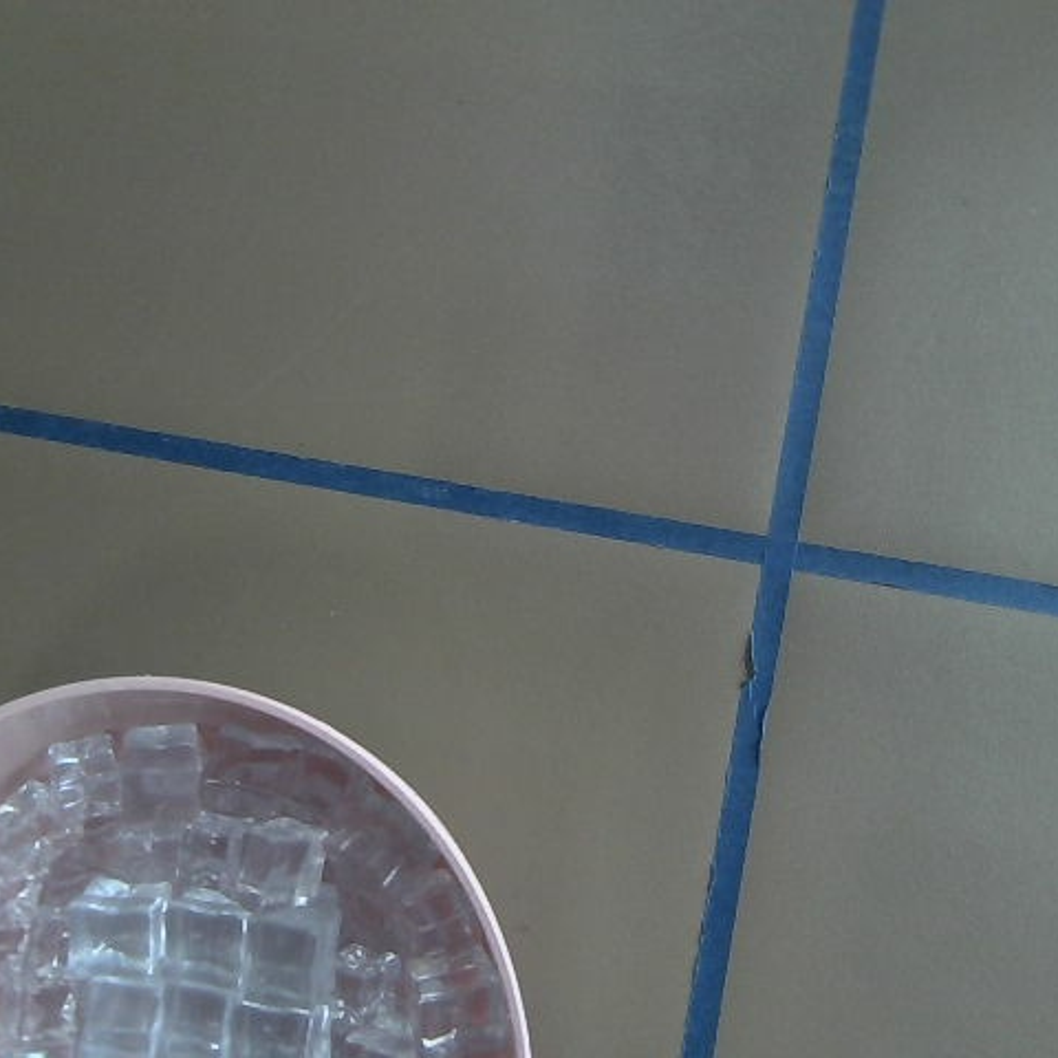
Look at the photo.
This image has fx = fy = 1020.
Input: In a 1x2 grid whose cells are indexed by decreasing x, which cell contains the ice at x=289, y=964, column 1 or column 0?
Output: column 1
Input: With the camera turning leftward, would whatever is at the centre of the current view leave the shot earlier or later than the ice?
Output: earlier
